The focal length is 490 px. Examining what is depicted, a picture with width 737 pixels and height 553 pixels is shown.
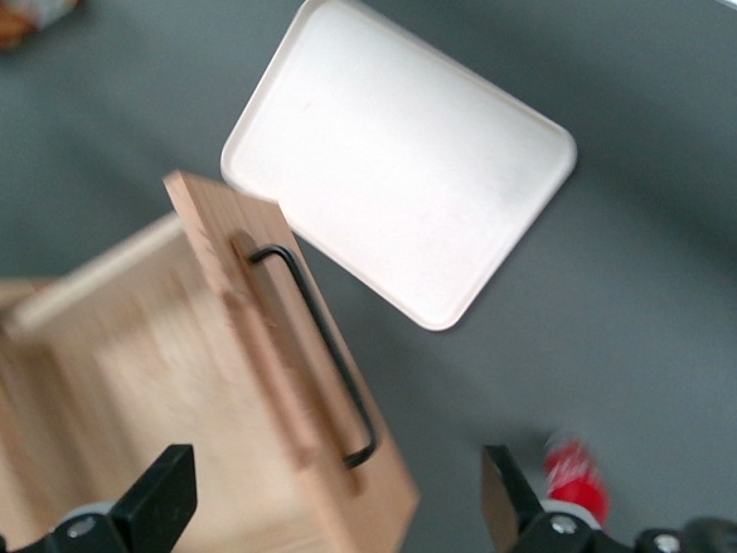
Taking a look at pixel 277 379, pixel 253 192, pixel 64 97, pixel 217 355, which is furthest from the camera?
pixel 64 97

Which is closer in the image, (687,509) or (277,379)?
(277,379)

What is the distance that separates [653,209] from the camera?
0.510 metres

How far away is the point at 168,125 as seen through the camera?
683 mm

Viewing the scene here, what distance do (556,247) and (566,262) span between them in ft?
0.065

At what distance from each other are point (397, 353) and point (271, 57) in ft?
1.359

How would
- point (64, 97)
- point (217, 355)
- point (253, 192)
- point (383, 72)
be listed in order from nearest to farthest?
point (217, 355) < point (383, 72) < point (253, 192) < point (64, 97)

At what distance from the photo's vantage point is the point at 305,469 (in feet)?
0.823

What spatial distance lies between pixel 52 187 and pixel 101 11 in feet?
0.893

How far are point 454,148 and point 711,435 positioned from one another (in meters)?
0.413

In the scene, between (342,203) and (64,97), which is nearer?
(342,203)

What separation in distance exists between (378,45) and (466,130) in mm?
151

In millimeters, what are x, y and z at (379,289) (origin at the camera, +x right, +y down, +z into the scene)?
(14, 16, 604)

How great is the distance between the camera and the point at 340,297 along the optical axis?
62.4 centimetres

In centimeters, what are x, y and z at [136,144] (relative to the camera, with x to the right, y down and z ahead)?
(-33.7, -19.2, 70.1)

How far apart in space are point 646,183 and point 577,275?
0.117m

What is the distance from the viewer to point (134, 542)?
0.104 metres

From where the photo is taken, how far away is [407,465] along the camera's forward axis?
1.983ft

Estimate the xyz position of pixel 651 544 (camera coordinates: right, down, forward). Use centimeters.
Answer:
(5.2, 5.0, 8.8)

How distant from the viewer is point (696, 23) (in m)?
0.493

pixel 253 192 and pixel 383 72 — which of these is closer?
pixel 383 72

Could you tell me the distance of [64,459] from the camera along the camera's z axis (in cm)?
40.4

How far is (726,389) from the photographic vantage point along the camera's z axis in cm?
49.7
